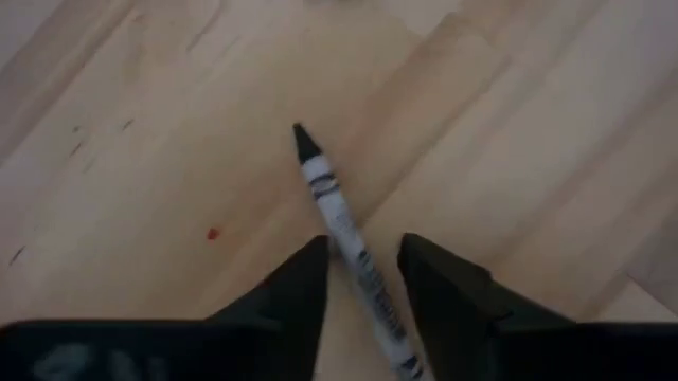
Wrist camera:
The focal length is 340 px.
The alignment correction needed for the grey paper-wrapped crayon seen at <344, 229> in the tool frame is 9 mm left and 13 mm up.
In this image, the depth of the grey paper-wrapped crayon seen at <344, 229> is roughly 96 mm.
